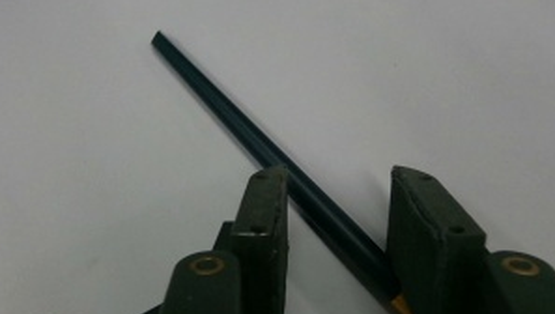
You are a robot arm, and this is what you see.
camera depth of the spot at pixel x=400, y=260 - 3 inches
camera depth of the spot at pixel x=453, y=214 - 3 inches
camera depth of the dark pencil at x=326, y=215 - 4 inches
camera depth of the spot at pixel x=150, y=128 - 5 inches
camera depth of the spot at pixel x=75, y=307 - 4 inches
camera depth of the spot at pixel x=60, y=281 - 4 inches
